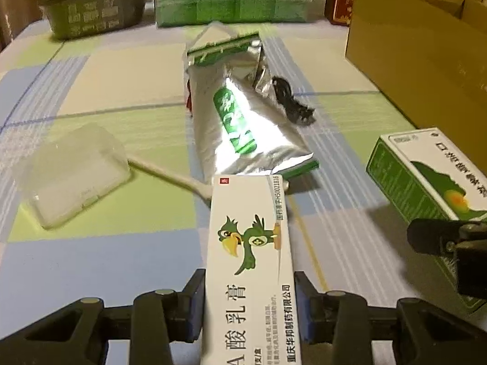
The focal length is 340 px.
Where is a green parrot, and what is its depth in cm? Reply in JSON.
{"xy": [257, 235], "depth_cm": 15.5}
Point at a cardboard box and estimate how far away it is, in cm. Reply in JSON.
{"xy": [427, 178], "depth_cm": 16.8}
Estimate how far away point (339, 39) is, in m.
0.502
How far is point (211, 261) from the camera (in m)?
0.146
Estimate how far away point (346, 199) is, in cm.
25.2
